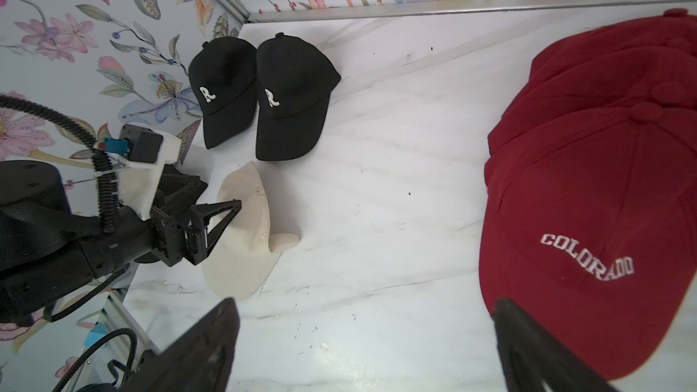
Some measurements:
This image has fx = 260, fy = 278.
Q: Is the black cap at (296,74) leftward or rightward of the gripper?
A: left
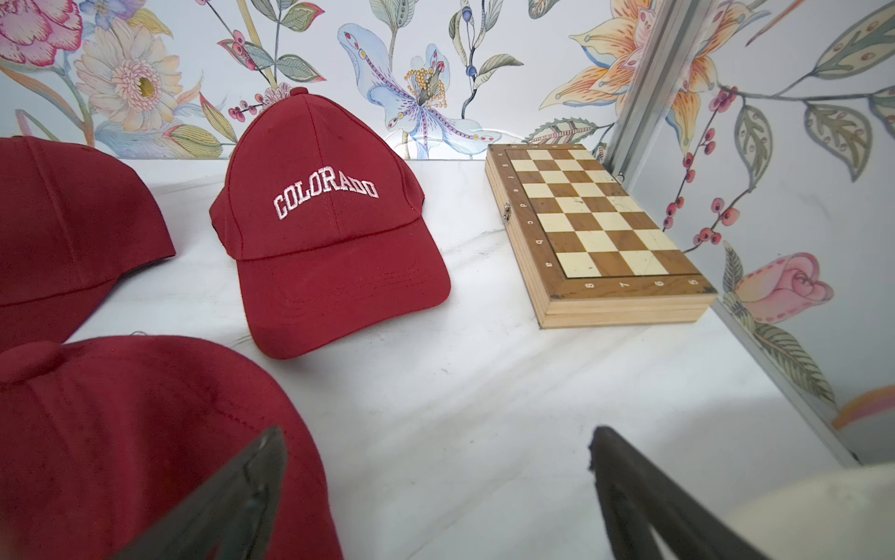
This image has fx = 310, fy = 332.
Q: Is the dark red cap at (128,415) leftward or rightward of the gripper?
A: left
